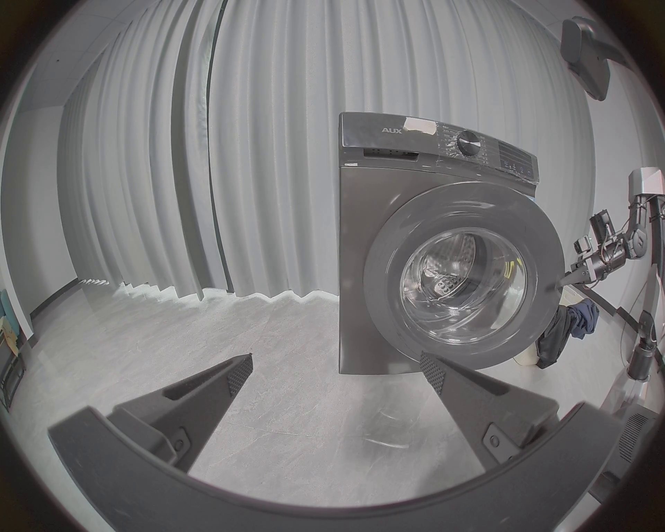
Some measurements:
Say whether the spot at pixel (229, 287) sits closer to the lens than the spot at pixel (307, 210) does. -> no
Please give distance of the spot at pixel (233, 333) from the spot at pixel (493, 293). -> Close to 115.7 cm.
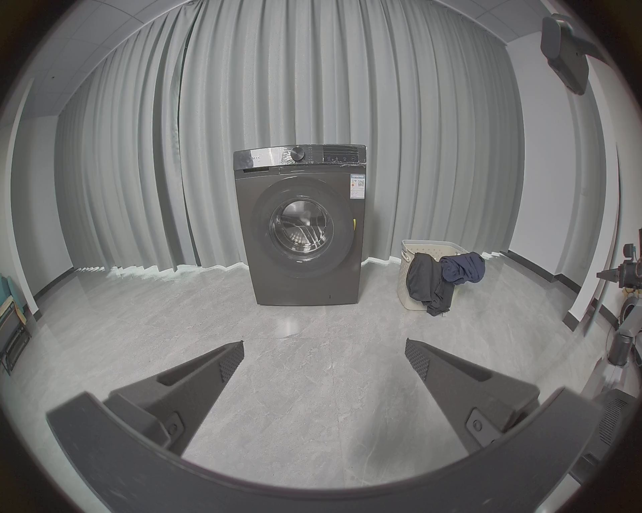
Say whether the spot at pixel (398, 140) sits closer to the lens than the spot at pixel (273, 150) does. -> no
Please give distance of the spot at pixel (398, 140) from the spot at pixel (240, 286). -> Close to 161.3 cm.
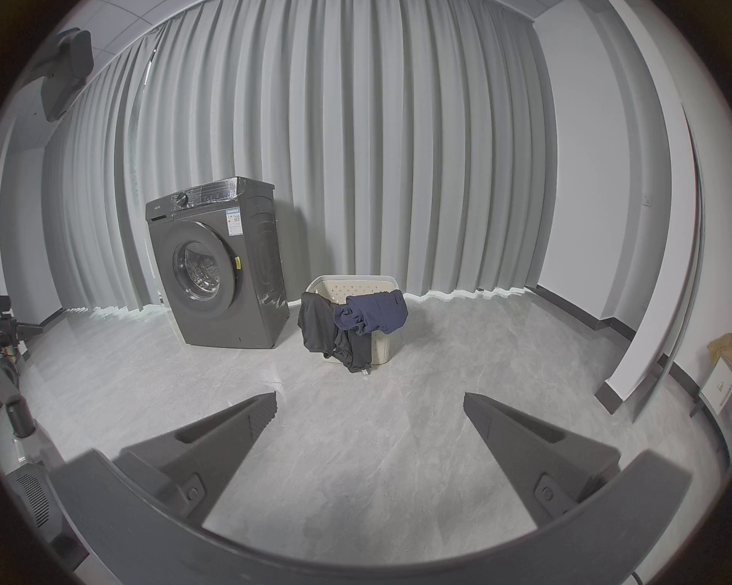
Say whether the spot at pixel (510, 171) sits closer to the lens than the spot at pixel (198, 326) does. -> no
Please give distance of the spot at pixel (335, 418) from the spot at pixel (198, 326). -> Close to 88.9 cm.
